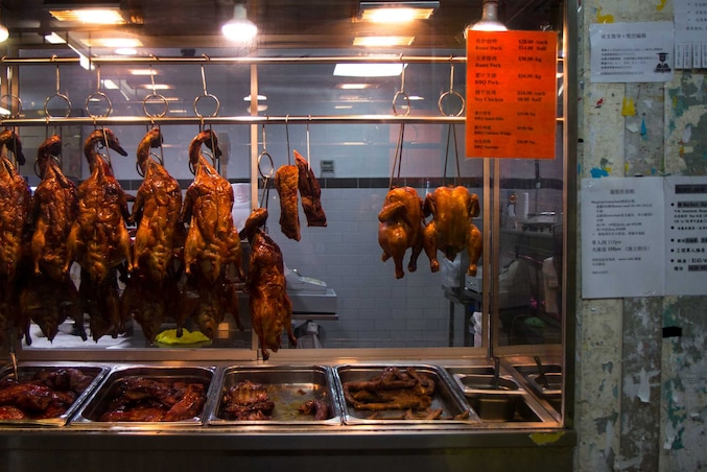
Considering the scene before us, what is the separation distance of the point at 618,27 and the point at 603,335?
1.27m

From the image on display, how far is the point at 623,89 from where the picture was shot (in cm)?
244

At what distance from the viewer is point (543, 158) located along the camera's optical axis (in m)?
2.46

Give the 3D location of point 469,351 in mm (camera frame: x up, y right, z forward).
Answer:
(-637, 636, 3235)

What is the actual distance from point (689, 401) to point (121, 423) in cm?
237

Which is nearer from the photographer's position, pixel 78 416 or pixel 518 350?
pixel 78 416

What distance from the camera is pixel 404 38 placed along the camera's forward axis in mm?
3081

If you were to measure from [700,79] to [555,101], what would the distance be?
62 cm

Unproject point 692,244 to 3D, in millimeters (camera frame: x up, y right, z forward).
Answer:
(-36, 1403, 2483)

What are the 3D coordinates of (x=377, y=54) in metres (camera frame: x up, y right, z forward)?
(1.02, 0.13, 3.26)

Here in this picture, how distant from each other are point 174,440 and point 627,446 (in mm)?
1862

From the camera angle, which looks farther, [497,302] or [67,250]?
[497,302]

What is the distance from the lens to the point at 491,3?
2.52 meters

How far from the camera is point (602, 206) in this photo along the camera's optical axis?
2.43 meters

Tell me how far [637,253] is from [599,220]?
0.21 metres

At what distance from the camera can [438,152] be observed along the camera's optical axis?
11.0ft

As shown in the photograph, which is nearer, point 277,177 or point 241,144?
point 277,177

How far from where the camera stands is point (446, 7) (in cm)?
277

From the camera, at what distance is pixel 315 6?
2.72 m

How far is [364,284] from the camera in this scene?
3522 millimetres

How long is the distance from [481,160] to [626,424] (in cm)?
148
